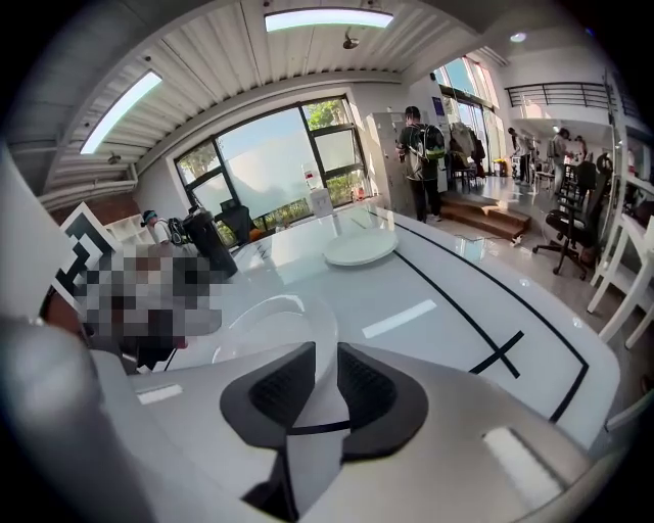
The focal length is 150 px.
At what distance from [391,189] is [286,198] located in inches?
75.72

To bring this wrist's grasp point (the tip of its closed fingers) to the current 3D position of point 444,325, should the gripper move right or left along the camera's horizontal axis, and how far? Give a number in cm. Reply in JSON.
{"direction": "right", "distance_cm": 12.2}

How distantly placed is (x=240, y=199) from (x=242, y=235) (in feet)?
4.860

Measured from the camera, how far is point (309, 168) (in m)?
2.126

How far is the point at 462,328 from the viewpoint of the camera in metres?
0.114

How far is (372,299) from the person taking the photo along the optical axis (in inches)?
7.36

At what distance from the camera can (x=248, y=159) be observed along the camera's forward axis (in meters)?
2.302

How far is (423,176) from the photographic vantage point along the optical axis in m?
1.659

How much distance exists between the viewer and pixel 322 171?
8.761 feet

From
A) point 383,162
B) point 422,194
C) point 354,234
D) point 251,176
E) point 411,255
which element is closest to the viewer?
point 411,255

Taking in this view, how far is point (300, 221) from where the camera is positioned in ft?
9.476

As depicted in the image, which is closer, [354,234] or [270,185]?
[354,234]

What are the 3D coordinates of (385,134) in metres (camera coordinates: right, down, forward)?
(0.929, -2.093, 1.924)

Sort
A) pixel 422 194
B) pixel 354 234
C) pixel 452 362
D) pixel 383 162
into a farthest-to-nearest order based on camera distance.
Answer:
pixel 383 162 > pixel 422 194 > pixel 354 234 > pixel 452 362

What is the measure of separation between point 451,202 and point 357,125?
2210 mm

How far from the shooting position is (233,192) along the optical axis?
2474 mm

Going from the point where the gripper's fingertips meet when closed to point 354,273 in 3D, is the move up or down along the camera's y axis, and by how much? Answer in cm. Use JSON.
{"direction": "up", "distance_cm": 4.1}

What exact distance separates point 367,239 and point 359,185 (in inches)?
123.88

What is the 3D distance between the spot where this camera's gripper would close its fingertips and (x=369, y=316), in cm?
8.2

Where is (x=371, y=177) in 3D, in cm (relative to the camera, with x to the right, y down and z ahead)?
(86.3, -173.2, 270.9)

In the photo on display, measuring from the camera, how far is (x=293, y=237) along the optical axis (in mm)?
529

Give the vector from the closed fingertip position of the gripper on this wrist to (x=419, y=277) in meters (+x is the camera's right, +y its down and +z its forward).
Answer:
(0.132, -0.037, 0.084)

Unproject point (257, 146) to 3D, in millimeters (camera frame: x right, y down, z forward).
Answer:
(-1264, -2151, 2229)

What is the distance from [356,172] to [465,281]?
3.321 meters

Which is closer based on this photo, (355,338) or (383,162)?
(355,338)

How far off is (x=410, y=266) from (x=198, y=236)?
46.2 cm

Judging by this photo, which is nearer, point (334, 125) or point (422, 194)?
point (422, 194)
